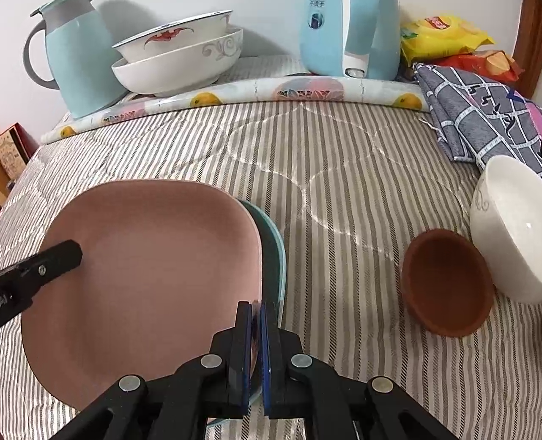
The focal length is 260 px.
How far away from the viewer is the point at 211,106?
0.983ft

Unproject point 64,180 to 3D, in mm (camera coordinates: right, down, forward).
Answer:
(-267, -60, 259)

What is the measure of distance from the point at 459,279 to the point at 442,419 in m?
0.096

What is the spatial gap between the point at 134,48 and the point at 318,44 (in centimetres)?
23.1

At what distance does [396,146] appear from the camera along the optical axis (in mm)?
240

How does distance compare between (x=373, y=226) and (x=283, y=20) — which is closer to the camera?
(x=373, y=226)

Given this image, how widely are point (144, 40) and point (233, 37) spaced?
11.0 cm

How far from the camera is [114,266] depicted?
154mm

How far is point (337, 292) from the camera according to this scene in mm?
161

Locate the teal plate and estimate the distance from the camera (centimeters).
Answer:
[274, 247], 15.3 centimeters

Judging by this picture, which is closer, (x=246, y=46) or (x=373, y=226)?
(x=373, y=226)

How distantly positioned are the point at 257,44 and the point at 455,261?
451 millimetres

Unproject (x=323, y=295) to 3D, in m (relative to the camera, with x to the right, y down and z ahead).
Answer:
(0.034, 0.048, 0.161)

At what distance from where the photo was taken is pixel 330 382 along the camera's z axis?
64 millimetres

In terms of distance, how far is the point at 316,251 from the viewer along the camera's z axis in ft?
0.590

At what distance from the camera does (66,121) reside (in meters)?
0.369

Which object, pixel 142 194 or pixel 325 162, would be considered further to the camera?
pixel 325 162

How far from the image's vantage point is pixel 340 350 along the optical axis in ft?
0.457
